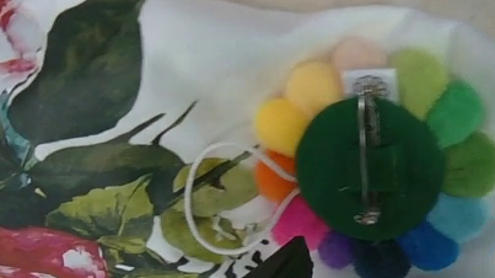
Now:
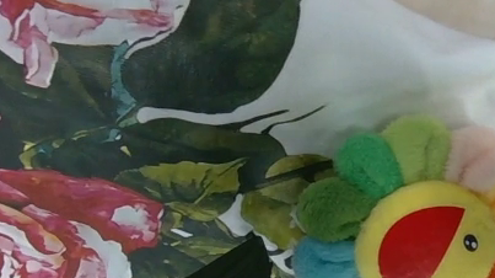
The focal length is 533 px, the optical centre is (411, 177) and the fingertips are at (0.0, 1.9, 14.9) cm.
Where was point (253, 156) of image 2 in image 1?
[154, 172]
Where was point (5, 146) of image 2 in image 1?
out of view
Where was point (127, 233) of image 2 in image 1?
[82, 275]
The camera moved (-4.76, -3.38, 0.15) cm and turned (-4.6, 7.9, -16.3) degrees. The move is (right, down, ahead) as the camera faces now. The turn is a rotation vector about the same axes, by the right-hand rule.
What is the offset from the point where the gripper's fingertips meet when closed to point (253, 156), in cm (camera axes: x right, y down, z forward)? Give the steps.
Match in image 1: (154, 172)
Lens distortion: small
Corrected for the turn = (154, 172) rotated by (4.6, -7.9, 16.3) degrees = (74, 38)
Disparity in x = 74 - 253 = -179 px
Pixels from centre = 74 - 411 = -337 px
Depth = (focal length * move right - pixels from centre * move ahead) / disparity = (533 * (-4.76) - (-337) * 0.15) / (-179) = (-2537.08 - (-50.55)) / (-179) = -2486.53 / (-179) = 13.9 cm
Right of the camera = (x - centre x) * depth / focal length = (253 - 411) * 13.9 / 533 = -4.1 cm
Down from the camera = (y - centre y) * depth / focal length = (156 - 177) * 13.9 / 533 = -0.5 cm
From the fingertips = (right, down, depth) - fingertips = (-4.1, -0.5, 13.9) - (0.0, 1.9, 14.9) = (-4.1, -2.4, -1.0) cm
Between the fingers? no
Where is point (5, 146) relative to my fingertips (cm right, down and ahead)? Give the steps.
Match in image 1: out of view, so can't triangulate
Depth ≈ 13.0 cm
Right of the camera ≈ -10.1 cm
Down from the camera ≈ -0.8 cm
From the fingertips = (right, down, depth) - fingertips = (-10.1, -0.8, 13.0) - (0.0, 1.9, 14.9) = (-10.1, -2.7, -1.9) cm
Between the fingers? no
